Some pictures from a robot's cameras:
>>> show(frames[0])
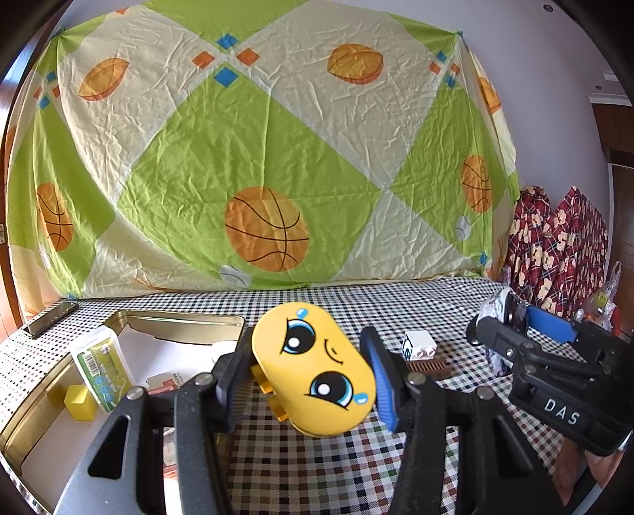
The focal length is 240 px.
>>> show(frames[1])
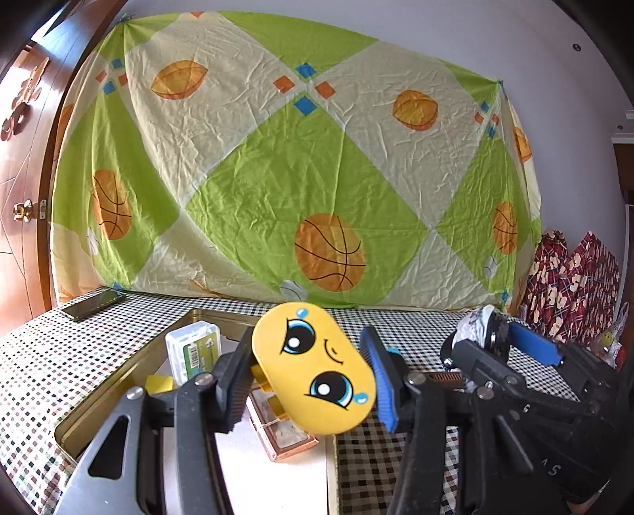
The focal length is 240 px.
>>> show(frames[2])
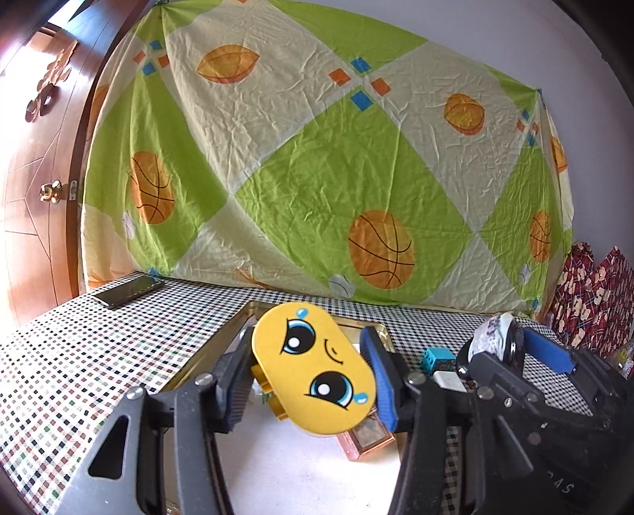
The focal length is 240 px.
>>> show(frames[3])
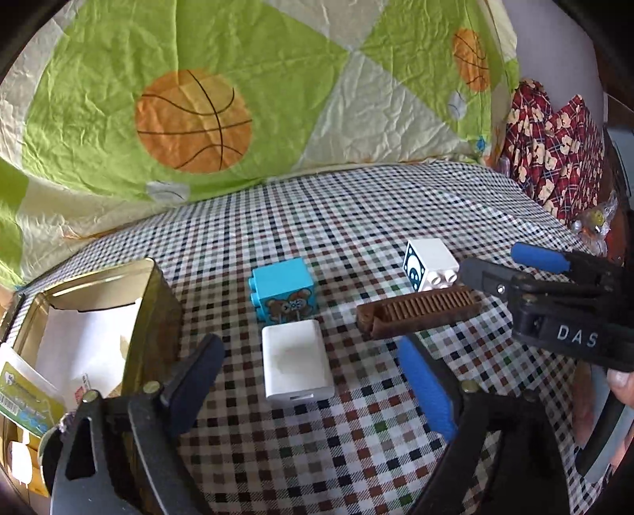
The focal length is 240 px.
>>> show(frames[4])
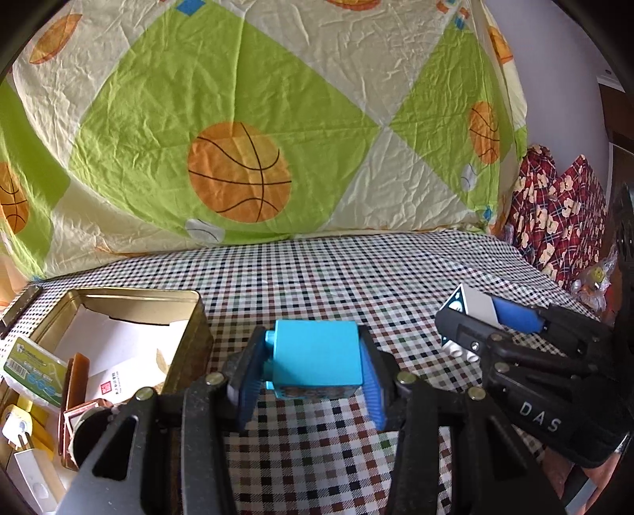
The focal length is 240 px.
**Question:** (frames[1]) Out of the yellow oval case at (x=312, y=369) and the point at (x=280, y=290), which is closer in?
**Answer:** The nearer one is the yellow oval case at (x=312, y=369).

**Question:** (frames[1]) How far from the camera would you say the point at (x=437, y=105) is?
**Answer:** It's about 455 millimeters away.

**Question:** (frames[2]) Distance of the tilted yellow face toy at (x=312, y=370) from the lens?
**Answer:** About 89 millimeters.

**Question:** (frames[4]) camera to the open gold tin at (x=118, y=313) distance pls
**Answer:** Its depth is about 204 millimeters.

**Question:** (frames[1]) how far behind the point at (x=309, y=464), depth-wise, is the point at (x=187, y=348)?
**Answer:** 32 millimeters.

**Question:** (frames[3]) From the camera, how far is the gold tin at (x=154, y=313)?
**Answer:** I'd estimate 135 millimeters.

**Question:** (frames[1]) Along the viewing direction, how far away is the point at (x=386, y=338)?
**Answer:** Close to 420 millimeters.

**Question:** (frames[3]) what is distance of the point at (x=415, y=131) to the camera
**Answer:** It's 357 millimeters away.

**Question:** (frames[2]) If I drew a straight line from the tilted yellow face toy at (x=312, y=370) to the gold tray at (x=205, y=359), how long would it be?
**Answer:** That's roughly 169 millimeters.

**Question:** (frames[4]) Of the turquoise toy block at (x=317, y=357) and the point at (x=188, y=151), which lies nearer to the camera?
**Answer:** The turquoise toy block at (x=317, y=357) is in front.

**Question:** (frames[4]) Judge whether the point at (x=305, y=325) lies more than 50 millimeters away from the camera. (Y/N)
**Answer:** Y

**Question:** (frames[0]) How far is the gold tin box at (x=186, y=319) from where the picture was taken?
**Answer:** Its depth is about 277 millimeters.

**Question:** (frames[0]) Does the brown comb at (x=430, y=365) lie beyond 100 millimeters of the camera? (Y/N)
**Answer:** Y

